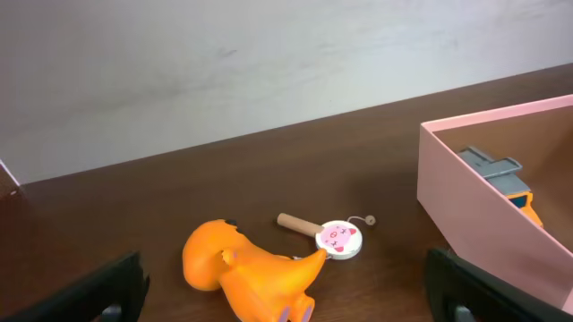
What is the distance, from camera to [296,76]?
582mm

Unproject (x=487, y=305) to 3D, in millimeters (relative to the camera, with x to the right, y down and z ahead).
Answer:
(46, 33, 66)

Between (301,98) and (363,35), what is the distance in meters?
0.169

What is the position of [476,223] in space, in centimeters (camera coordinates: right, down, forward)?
(15.7, 5.1, 23.9)

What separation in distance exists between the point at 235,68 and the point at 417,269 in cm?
46.2

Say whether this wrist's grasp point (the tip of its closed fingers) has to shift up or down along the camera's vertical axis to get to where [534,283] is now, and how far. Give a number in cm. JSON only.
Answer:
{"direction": "down", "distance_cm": 4.4}

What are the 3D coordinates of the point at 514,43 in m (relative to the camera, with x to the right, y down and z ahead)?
(0.469, -0.245, 0.594)

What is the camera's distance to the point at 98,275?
74 mm

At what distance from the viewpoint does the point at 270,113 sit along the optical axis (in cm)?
61.0

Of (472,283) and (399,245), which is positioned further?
(399,245)

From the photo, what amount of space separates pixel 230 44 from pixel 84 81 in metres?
0.286

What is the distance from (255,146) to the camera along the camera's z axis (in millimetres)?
572

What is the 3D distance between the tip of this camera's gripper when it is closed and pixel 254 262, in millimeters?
159

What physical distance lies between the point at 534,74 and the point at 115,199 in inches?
34.34

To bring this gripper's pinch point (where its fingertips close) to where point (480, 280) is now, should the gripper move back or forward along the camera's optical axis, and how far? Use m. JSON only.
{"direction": "back", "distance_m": 0.025}

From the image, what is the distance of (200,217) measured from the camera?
40.9 centimetres

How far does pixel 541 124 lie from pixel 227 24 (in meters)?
0.486

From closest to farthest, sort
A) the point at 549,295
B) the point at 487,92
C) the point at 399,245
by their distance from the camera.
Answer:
the point at 549,295 → the point at 399,245 → the point at 487,92

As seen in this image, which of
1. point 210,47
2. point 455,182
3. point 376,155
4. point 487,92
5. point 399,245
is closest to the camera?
point 455,182

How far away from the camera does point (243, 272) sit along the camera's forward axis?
0.771 ft

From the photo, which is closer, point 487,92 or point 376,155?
point 376,155

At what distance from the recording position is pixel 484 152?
0.322 meters

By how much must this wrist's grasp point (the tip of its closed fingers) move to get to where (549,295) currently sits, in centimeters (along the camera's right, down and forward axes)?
(15.9, 4.7, 7.8)

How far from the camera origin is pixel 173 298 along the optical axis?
30.0cm

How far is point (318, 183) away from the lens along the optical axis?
0.427 m

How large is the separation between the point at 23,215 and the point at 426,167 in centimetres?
65.6
